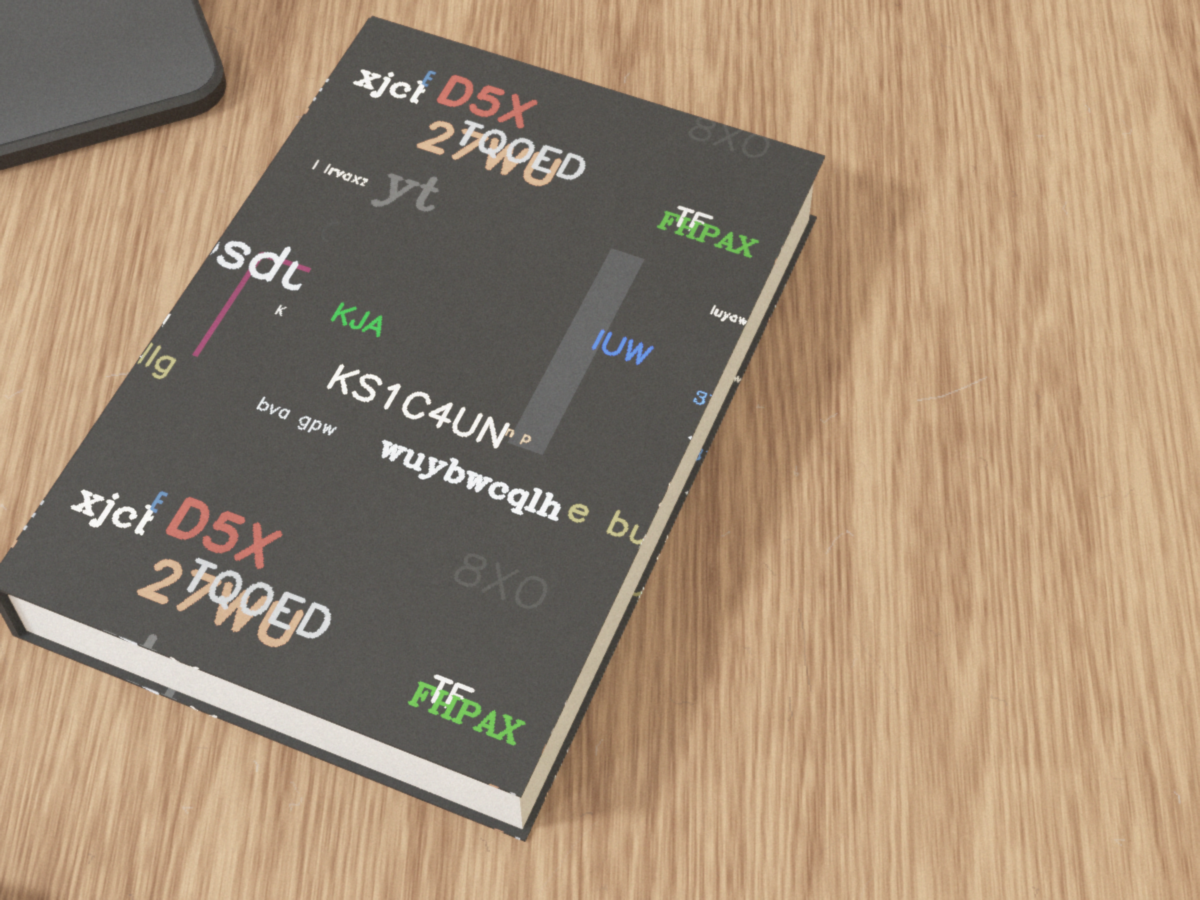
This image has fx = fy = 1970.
**Question:** In three-dimensional space, how far apart are the point at [63, 837] and the book at pixel [422, 421]? Reply in plain English.
**Answer:** ~0.113 m

**Question:** Can you tell how far the book at pixel [422, 421] is from the camera? Reply in plain English.
**Answer:** The depth is 0.424 m.

**Question:** Q: distance between the point at [570, 504] and the point at [528, 365]? Reply in plain English.
**Answer:** Approximately 0.037 m.

